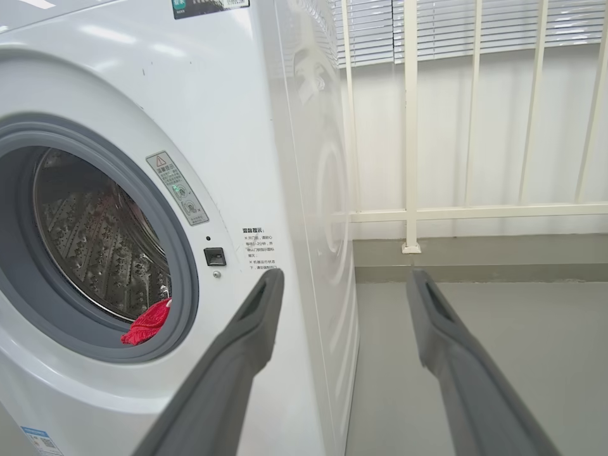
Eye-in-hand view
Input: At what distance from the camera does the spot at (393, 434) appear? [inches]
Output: ~23.4 in.
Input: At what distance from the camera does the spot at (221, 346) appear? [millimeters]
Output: ~73 mm.
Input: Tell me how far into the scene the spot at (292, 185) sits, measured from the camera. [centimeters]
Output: ~31.4 cm.
